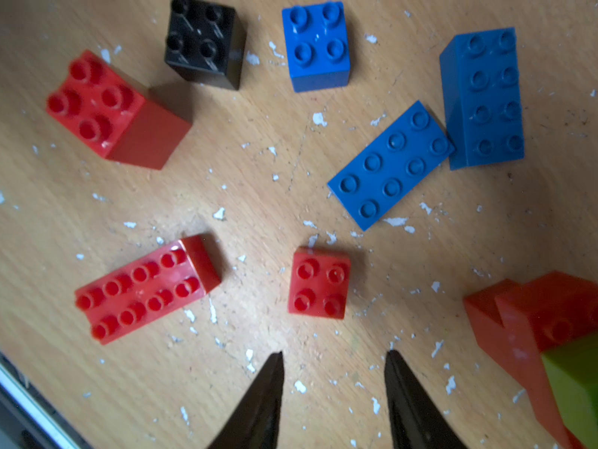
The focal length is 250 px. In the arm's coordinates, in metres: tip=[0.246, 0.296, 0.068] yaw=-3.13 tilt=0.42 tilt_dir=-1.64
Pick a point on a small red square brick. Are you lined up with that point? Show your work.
Small red square brick: at (318, 283)
Where the gripper would land: (326, 322)
Offset right in the image ≈ -0.004 m
Offset up in the image ≈ 0.020 m
Image right, in the arm's axes = (cos(yaw), sin(yaw)) = (cos(-3.13), sin(-3.13)) = (-1.000, -0.012)
Image up, in the arm's axes = (-sin(yaw), cos(yaw)) = (0.012, -1.000)
Move = offset right × image right + offset up × image up = -0.004 × (-1.000, -0.012) + 0.020 × (0.012, -1.000) = (0.004, -0.020) m
New position = tip + move = (0.246, 0.296) + (0.004, -0.020) = (0.250, 0.276) m
Distance to move = √(0.004² + (-0.020)²) = 0.02040 m
Lined up (within 0.02 m)? 0.02040 ≥ 0.02, so no
